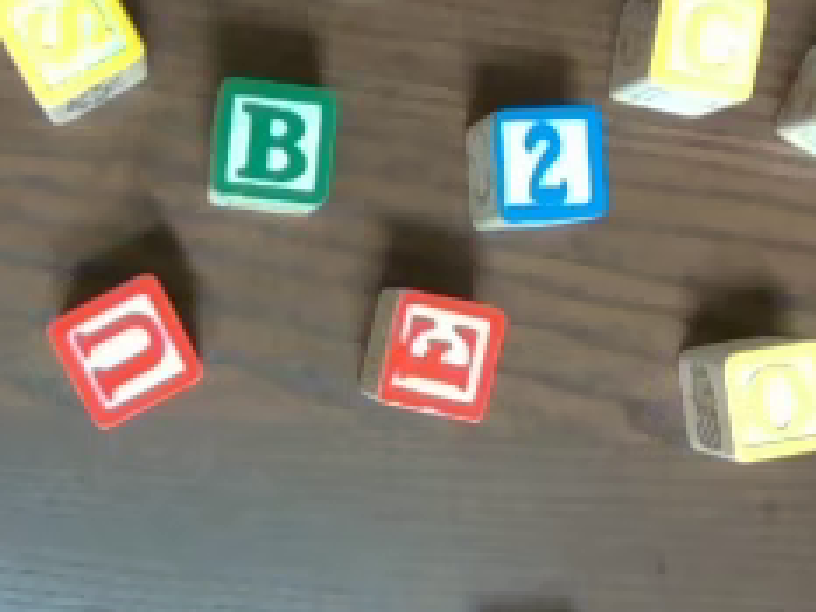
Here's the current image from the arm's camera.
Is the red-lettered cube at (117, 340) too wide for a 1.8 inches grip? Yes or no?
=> No.
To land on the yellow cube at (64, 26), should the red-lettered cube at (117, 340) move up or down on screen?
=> up
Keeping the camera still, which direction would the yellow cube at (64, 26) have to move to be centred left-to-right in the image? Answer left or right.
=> right
